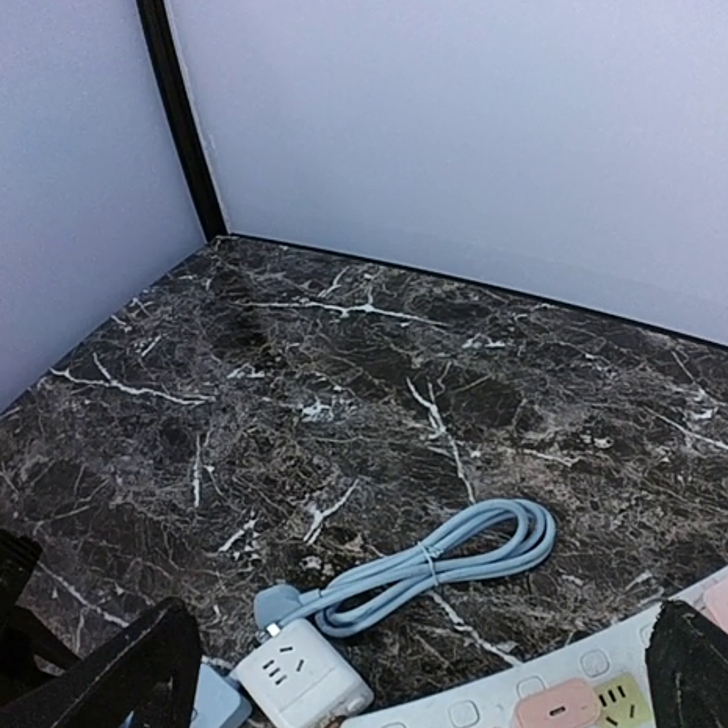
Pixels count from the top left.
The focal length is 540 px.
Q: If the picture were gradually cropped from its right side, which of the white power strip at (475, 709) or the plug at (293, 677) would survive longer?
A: the plug
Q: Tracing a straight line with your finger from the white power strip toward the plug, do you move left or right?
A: left
